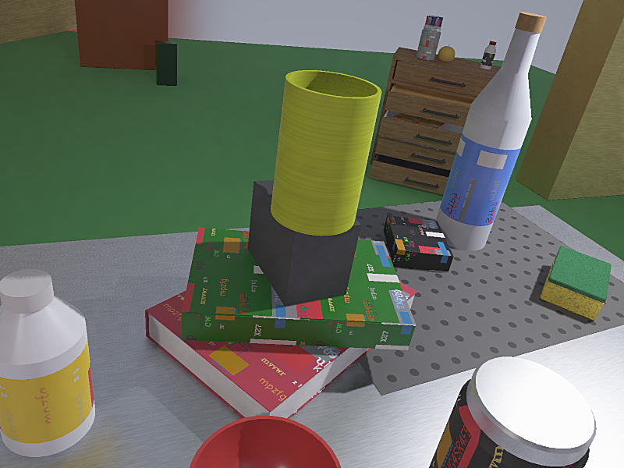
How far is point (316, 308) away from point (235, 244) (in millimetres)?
122

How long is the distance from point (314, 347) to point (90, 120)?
8.316 feet

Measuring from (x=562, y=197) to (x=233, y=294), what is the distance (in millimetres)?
2527

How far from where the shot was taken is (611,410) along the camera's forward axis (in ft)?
1.59

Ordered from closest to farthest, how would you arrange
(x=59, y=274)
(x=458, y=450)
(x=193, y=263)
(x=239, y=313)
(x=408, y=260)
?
1. (x=458, y=450)
2. (x=239, y=313)
3. (x=193, y=263)
4. (x=59, y=274)
5. (x=408, y=260)

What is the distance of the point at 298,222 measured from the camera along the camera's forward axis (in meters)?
0.41

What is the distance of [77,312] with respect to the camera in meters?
0.36

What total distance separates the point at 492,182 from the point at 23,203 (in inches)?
68.48

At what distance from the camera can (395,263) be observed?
0.64m

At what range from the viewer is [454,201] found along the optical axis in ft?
2.26

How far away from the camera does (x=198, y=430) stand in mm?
404

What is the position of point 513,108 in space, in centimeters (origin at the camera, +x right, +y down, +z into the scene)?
(24.2, -15.0, 61.4)

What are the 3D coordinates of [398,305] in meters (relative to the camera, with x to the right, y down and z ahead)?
(0.080, 0.066, 0.474)

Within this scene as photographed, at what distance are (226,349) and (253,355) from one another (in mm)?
23

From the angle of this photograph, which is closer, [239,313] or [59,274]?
[239,313]

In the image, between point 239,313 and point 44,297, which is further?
point 239,313

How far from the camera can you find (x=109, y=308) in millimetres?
509

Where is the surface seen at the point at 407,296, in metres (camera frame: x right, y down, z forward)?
(0.101, 0.066, 0.541)

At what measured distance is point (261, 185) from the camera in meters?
0.47

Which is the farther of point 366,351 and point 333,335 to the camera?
point 366,351

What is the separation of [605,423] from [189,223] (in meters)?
1.61

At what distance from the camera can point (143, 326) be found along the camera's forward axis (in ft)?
1.62

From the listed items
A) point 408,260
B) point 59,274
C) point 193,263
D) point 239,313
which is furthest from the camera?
point 408,260
